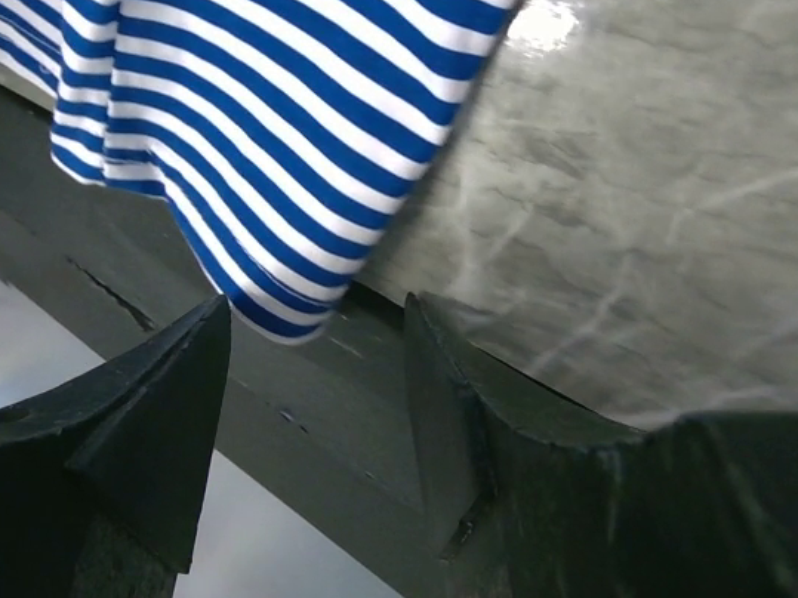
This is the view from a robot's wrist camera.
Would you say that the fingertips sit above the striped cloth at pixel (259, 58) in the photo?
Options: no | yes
no
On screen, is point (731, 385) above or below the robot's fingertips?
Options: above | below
below
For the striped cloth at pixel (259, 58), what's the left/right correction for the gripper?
1.2 cm left.
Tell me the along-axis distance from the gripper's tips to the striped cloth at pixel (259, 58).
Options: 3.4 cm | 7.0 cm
3.4 cm
